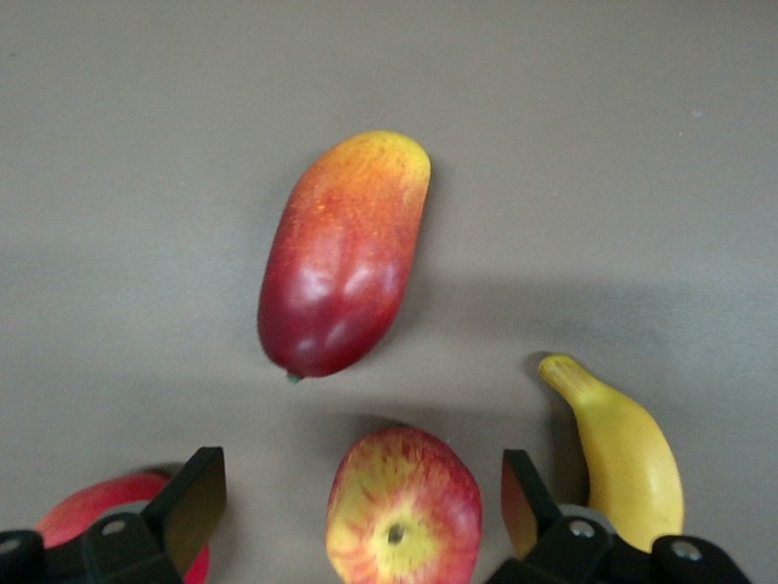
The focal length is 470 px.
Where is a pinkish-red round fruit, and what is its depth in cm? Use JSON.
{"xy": [91, 500], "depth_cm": 21.1}
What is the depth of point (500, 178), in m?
0.250
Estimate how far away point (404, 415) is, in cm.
25.2
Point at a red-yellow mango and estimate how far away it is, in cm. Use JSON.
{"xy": [343, 256], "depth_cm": 19.7}
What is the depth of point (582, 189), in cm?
24.8
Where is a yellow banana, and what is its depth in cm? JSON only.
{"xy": [620, 456], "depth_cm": 21.4}
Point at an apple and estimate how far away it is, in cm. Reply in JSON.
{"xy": [404, 504], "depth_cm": 18.8}
